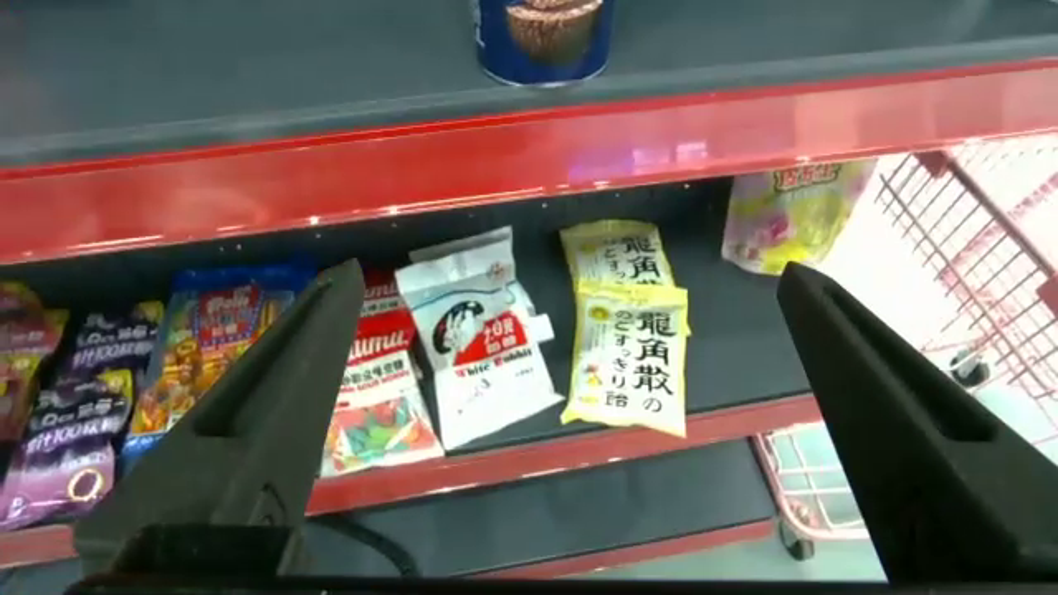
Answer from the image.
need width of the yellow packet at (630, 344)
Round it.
Just about 5 in.

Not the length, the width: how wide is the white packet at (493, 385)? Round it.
I'd put it at 5 in.

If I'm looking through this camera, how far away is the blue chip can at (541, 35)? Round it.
Roughly 9 in from the viewpoint.

